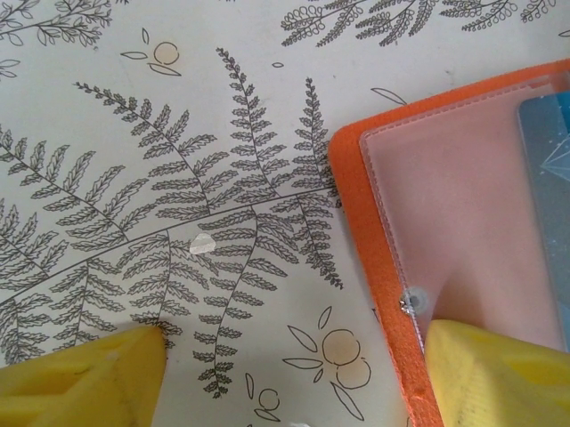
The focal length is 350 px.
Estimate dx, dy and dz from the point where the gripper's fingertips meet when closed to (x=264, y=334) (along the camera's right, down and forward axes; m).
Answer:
(-0.009, 0.000, 0.003)

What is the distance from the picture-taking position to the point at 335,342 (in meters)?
0.097

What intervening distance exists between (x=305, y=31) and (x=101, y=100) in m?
0.064

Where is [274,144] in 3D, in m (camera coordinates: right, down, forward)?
(-0.004, -0.020, 0.101)

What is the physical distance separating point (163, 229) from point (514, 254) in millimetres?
98

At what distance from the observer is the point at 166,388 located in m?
0.096

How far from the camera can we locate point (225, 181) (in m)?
0.100

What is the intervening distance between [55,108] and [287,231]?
78 millimetres

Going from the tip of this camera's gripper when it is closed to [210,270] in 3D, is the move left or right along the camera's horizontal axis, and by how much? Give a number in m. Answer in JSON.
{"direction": "left", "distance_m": 0.024}

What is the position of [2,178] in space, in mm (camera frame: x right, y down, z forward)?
(-84, -10, 100)

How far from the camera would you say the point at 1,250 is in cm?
9.9

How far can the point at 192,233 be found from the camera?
3.91 inches

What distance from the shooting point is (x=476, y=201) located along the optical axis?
0.308 feet

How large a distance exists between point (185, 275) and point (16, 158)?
61mm

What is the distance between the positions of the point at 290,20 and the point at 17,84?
0.084m

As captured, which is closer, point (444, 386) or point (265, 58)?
point (444, 386)

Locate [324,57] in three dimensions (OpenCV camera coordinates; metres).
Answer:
(0.011, -0.047, 0.103)

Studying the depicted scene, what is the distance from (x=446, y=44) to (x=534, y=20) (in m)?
0.028

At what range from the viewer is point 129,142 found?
0.332 ft

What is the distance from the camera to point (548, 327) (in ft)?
0.305

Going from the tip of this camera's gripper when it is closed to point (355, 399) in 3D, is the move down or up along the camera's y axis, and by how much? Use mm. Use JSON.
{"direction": "down", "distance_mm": 17}

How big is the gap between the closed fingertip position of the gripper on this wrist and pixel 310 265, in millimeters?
21

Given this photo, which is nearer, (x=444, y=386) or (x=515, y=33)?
(x=444, y=386)

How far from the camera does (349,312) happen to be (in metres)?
0.098
